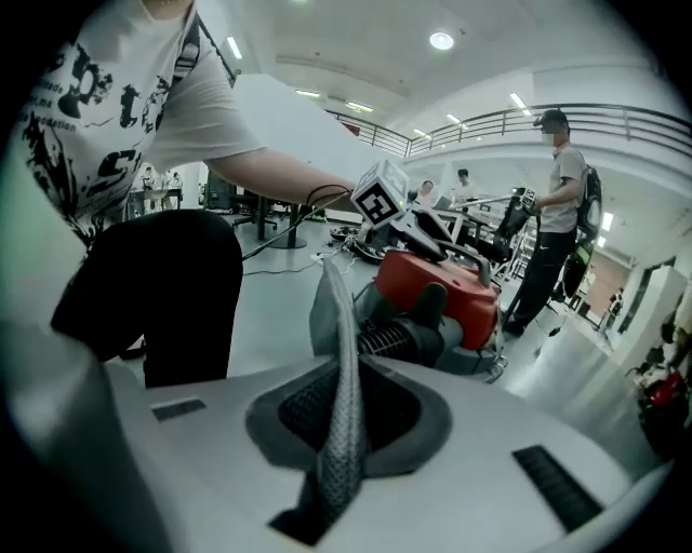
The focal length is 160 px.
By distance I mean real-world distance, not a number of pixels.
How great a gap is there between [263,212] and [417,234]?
1773 mm

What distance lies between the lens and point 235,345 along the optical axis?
0.489m

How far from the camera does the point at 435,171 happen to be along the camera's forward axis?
456.9 centimetres

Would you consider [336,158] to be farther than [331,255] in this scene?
Yes

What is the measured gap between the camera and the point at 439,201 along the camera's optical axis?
2215 mm

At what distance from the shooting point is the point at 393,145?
209.88 inches

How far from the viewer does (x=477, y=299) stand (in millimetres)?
182

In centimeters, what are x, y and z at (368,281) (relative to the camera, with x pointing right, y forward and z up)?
(12.3, 122.0, -5.7)

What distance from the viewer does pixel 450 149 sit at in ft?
10.950

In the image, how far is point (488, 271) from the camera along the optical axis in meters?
0.211

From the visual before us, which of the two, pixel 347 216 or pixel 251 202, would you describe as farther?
pixel 347 216

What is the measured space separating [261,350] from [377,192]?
0.604m

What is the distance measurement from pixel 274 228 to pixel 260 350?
2157mm

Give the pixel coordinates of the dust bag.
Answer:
(332,314)

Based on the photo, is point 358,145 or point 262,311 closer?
point 262,311

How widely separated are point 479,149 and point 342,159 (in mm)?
3344

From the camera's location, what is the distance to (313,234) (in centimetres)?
237.3

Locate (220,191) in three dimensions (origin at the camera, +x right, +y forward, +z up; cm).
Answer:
(-275.8, 263.9, 172.1)
